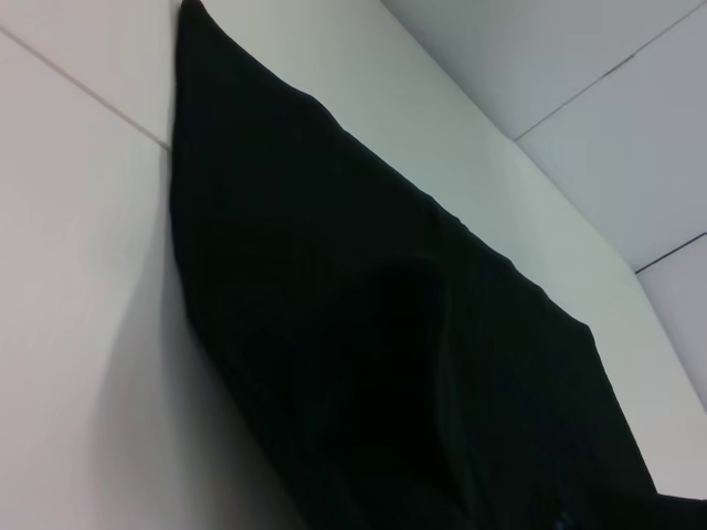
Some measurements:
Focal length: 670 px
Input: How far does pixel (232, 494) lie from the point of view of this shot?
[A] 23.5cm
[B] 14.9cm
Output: A
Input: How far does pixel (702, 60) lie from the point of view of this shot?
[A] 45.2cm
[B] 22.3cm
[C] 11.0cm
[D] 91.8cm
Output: D
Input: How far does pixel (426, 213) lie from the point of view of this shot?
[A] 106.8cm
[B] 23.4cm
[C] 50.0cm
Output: C
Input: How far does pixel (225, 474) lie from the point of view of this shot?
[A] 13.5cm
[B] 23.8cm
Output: B
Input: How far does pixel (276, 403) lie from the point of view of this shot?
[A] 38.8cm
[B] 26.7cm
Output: B
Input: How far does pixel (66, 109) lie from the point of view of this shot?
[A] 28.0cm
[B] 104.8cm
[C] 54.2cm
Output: A
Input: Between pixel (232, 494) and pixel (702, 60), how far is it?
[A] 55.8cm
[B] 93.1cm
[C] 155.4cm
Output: B
